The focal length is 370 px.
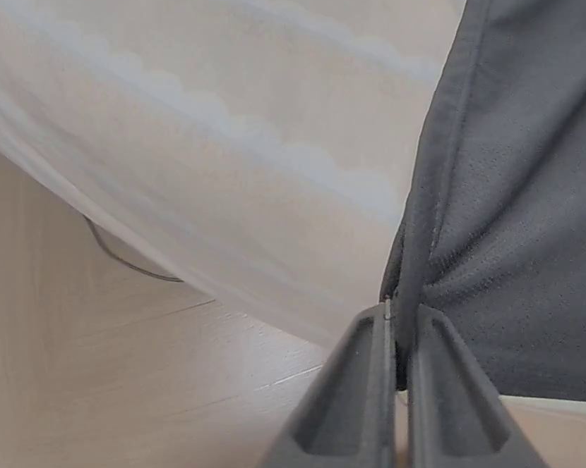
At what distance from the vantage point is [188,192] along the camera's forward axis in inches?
7.39

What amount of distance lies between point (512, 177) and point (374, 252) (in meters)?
0.070

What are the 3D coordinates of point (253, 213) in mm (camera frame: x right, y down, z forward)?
(-19, -9, 176)

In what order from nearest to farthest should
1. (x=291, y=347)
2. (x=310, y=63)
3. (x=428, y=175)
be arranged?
(x=428, y=175) < (x=310, y=63) < (x=291, y=347)

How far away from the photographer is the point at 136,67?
0.602ft

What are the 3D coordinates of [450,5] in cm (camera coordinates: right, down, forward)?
(9.3, -13.9, 18.1)

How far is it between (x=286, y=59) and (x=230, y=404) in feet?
1.673

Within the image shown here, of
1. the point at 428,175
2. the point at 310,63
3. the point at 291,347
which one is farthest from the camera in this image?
the point at 291,347

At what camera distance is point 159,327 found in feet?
1.933

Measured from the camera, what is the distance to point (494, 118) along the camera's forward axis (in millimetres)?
148

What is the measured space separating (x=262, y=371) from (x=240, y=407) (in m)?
0.061

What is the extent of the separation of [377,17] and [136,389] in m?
0.598

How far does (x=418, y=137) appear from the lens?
15.8 centimetres

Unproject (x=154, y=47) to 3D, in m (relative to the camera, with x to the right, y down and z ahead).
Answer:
(-0.080, -0.095, 0.184)

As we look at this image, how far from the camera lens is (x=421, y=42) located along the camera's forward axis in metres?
0.174

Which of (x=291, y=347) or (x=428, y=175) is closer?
(x=428, y=175)

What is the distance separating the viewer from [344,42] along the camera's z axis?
0.178m

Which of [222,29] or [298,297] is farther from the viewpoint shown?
[298,297]

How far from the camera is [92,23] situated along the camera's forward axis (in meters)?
0.194

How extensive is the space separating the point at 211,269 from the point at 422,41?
0.197m

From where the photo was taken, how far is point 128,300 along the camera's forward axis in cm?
60.3

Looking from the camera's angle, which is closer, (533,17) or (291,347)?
(533,17)

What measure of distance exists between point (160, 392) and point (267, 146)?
51.8cm
